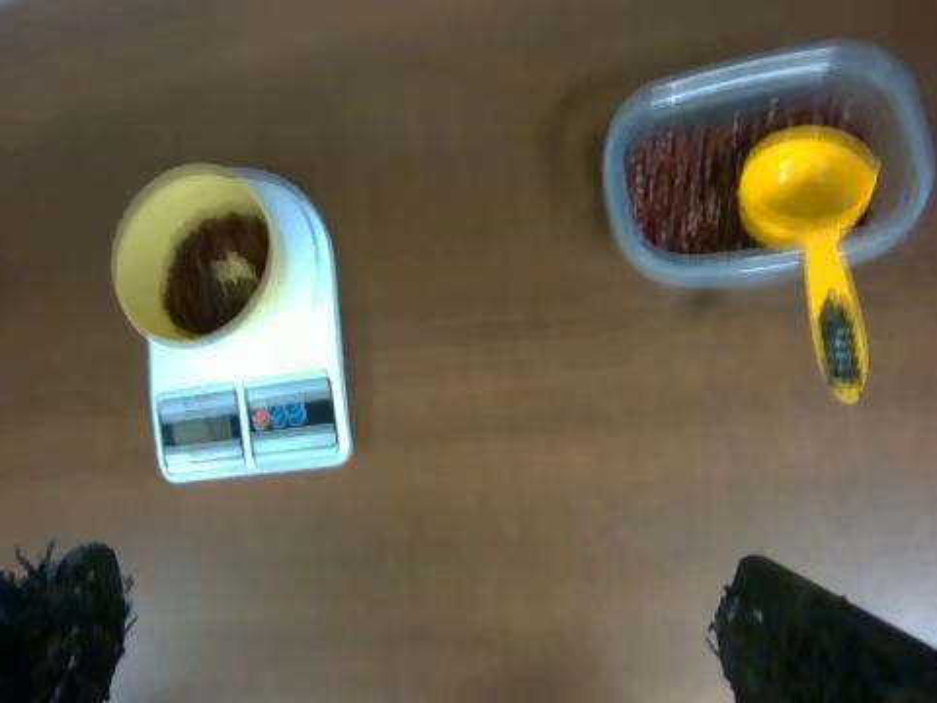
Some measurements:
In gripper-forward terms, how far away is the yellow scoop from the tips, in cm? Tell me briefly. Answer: Estimated 29.9 cm.
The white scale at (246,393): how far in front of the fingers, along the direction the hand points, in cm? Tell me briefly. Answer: I'd say 33.6 cm.
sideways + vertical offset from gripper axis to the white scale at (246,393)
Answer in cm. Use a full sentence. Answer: It's 13.6 cm to the left and 15.0 cm down in the gripper's frame.
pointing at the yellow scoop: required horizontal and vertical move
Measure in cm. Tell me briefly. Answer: About 21.5 cm to the right and 1.7 cm up.
